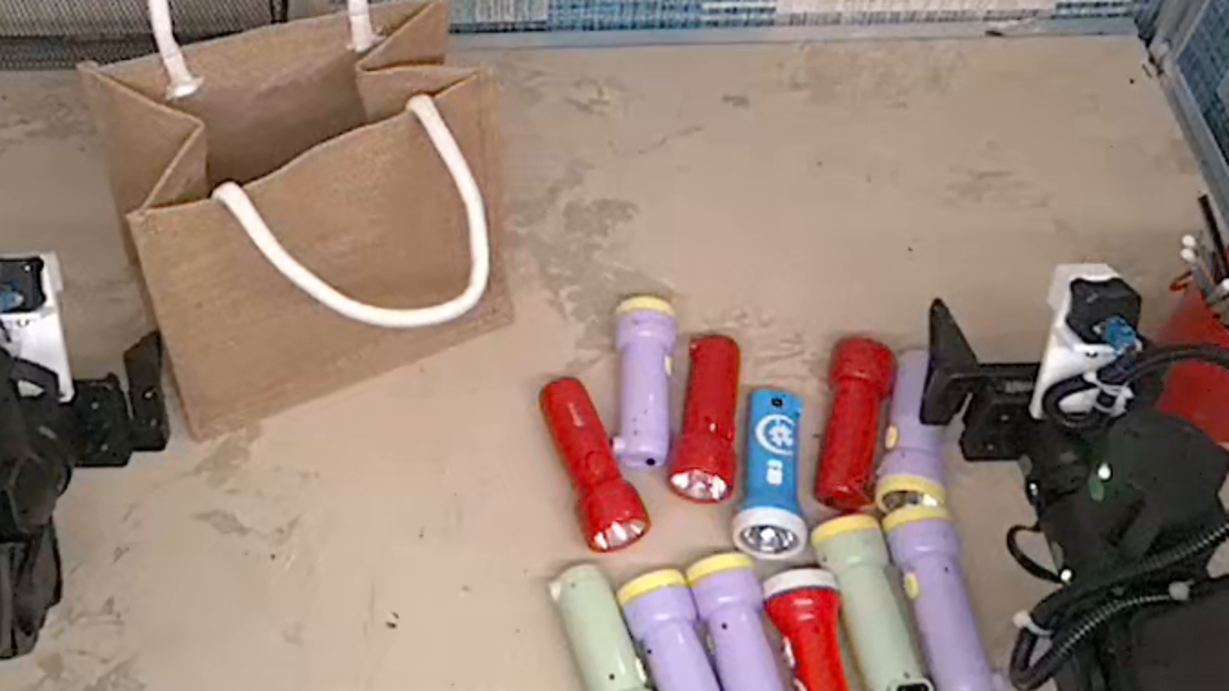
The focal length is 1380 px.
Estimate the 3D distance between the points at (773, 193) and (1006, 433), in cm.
32.3
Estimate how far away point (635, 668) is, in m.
0.851
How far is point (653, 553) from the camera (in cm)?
92.9
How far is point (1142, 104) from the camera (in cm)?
119.4
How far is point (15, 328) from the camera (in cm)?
82.0
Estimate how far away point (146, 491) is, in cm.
96.5
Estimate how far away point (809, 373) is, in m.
1.013
